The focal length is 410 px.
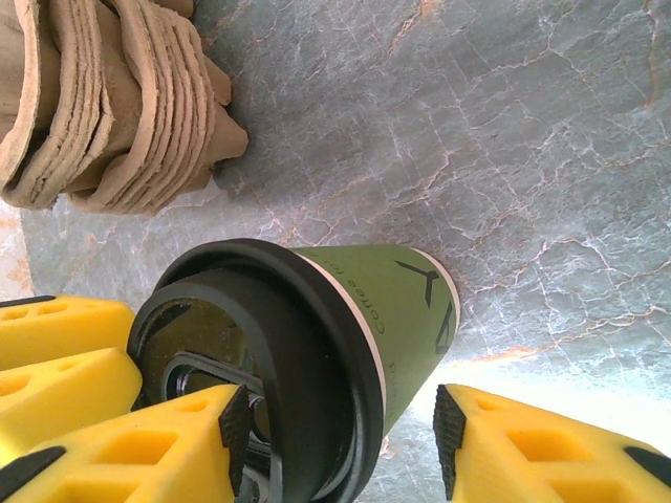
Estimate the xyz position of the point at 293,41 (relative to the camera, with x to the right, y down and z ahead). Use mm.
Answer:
(-27, -119, 235)

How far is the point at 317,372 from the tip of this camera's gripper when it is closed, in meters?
0.009

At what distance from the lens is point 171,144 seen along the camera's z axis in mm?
196

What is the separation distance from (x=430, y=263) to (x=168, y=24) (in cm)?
17.4

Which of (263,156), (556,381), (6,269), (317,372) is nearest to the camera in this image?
(317,372)

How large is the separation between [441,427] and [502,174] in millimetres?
126

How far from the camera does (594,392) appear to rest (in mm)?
169

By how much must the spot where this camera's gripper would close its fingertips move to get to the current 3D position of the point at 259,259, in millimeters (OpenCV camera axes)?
(-22, -32, 20)

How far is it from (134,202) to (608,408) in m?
0.25

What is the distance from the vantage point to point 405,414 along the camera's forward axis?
22.3cm

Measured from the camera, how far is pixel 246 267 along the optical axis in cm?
11.6

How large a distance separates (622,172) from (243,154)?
0.21 m

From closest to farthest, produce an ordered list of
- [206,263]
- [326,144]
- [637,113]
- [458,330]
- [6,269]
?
[206,263]
[637,113]
[458,330]
[326,144]
[6,269]

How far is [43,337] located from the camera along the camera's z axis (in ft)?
0.47

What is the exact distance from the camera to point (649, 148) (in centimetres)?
15.0

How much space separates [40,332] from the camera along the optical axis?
0.14 meters

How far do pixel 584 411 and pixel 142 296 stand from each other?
33.9cm

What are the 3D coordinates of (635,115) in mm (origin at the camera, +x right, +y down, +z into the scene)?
(110, -49, 151)

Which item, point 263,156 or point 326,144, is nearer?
point 326,144

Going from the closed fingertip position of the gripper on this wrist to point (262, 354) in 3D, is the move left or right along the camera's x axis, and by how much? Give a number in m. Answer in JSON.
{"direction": "left", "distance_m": 0.018}

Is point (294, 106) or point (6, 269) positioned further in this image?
point (6, 269)

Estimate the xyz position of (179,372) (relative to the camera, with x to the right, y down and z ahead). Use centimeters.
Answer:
(-4.8, 3.8, 12.3)

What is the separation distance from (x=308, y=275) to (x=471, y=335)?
11.9 cm

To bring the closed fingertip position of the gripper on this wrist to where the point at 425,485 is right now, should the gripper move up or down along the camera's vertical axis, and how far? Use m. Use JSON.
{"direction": "down", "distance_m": 0.094}

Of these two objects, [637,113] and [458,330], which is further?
[458,330]

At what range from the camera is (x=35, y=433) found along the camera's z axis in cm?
9.6

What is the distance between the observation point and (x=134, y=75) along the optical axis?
0.19m
